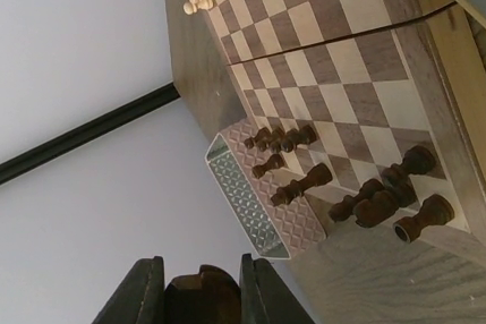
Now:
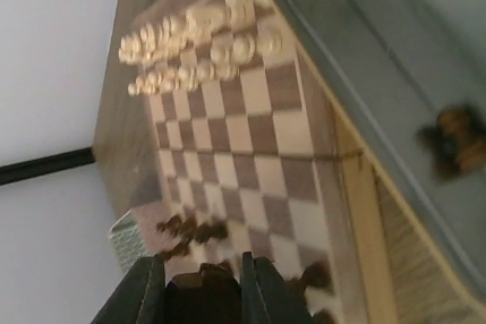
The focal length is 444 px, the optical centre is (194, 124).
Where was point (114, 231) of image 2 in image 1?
[210, 159]
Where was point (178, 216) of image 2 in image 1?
[264, 128]
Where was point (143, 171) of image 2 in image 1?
[224, 92]
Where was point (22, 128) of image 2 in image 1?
[102, 78]
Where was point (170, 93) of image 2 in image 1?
[226, 1]
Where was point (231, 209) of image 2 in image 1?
[314, 108]
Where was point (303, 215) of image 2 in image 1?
[392, 96]
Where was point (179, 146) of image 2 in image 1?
[249, 56]
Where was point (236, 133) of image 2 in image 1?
[301, 23]
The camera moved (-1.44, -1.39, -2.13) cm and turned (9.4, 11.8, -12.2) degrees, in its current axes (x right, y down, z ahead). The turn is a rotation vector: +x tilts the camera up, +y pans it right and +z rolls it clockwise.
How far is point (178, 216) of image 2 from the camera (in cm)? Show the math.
Same point in image 1: (264, 128)
Lens distortion: small
Corrected for the turn = (264, 128) rotated by (-9.4, -11.8, 12.2) degrees = (163, 206)
Disparity in x = 163 - 178 = -15 px
Pixels from centre = 163 - 194 = -31 px
Depth = (focal length * move right - pixels from centre * move ahead) / disparity = (444 * (-1.44) - (-31) * (-2.13)) / (-15) = (-639.36 - 66.03) / (-15) = -705.39 / (-15) = 47.0 cm
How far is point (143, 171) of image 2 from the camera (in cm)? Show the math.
Same point in image 1: (224, 92)
Lens distortion: small
Corrected for the turn = (224, 92) rotated by (-9.4, -11.8, 12.2) degrees = (131, 162)
Disparity in x = 131 - 143 = -12 px
Pixels from centre = 131 - 194 = -63 px
Depth = (focal length * move right - pixels from centre * move ahead) / disparity = (444 * (-1.44) - (-63) * (-2.13)) / (-12) = (-639.36 - 134.19) / (-12) = -773.55 / (-12) = 64.5 cm
